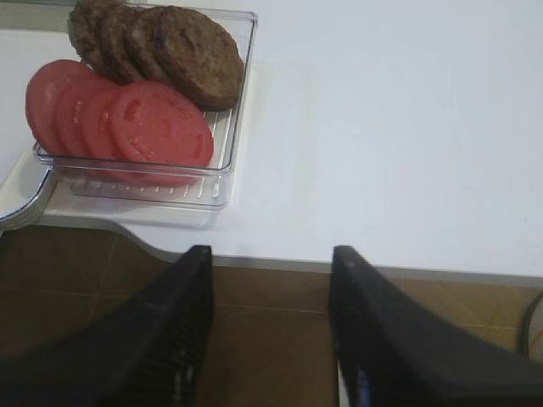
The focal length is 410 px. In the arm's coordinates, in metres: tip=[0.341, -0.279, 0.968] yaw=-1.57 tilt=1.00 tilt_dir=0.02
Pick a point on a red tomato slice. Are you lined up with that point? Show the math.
Red tomato slice: pixel (55, 75)
Spot straight below the gripper: (276, 383)
Offset right in the image ≈ -0.154 m
Offset up in the image ≈ 0.184 m
Image right, in the arm's axes = (cos(yaw), sin(yaw)) = (cos(-1.57), sin(-1.57)) = (0.001, -1.000)
Image up, in the arm's axes = (-sin(yaw), cos(yaw)) = (1.000, 0.001)
Move = offset right * image right + offset up * image up = -0.154 * (0.001, -1.000) + 0.184 * (1.000, 0.001) = (0.184, 0.154) m
Goal = tip + move = (0.341, -0.279) + (0.184, 0.154) = (0.525, -0.125) m
Length of the move = sqrt(0.184^2 + 0.154^2) = 0.240 m
Lined up (within 0.02 m)? 0.240 >= 0.02, so no
